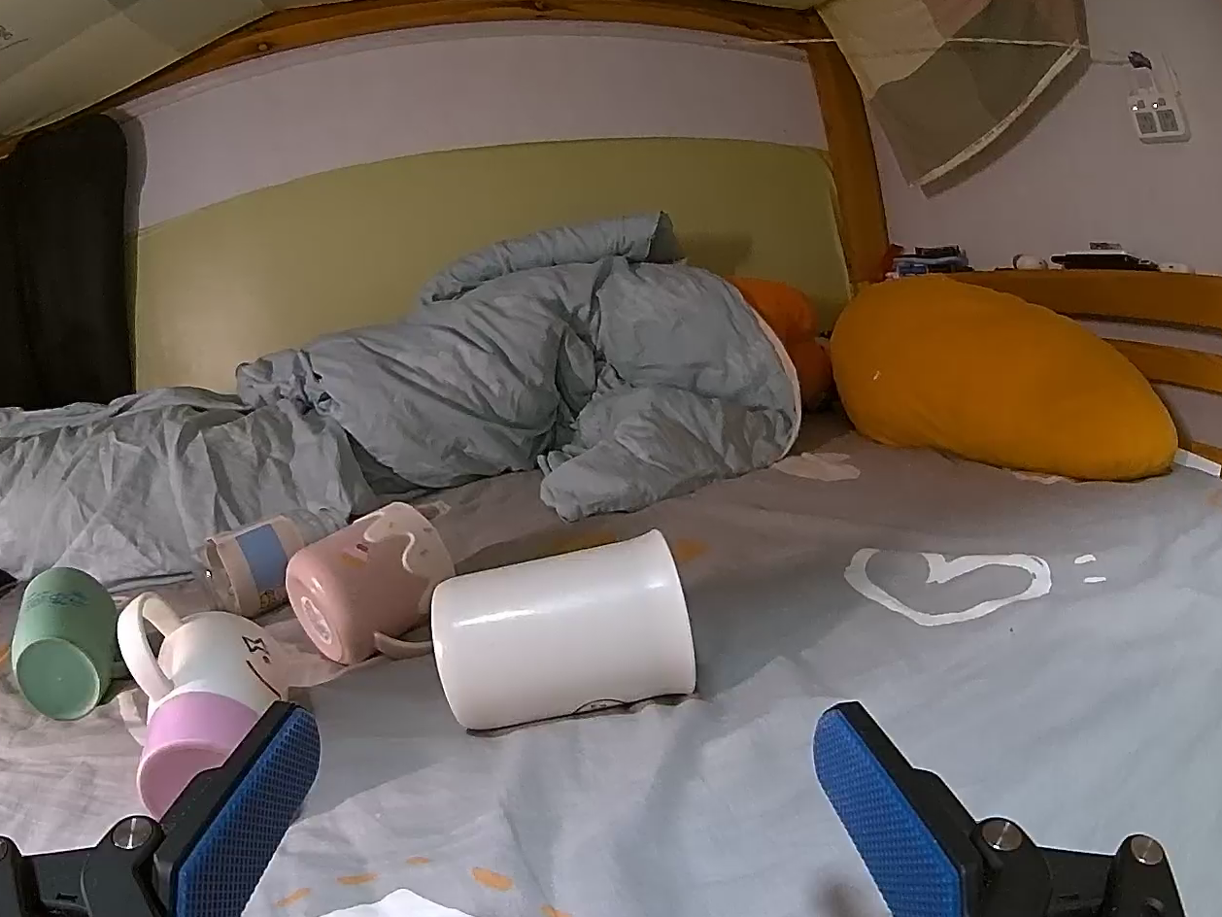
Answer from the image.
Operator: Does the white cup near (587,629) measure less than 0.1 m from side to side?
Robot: Yes
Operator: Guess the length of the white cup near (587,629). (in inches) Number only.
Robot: 4.3
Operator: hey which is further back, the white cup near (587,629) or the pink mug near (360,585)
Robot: pink mug
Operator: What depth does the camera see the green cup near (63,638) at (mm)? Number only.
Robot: 287
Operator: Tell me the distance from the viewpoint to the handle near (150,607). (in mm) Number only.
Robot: 233
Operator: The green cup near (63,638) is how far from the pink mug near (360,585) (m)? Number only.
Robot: 0.222
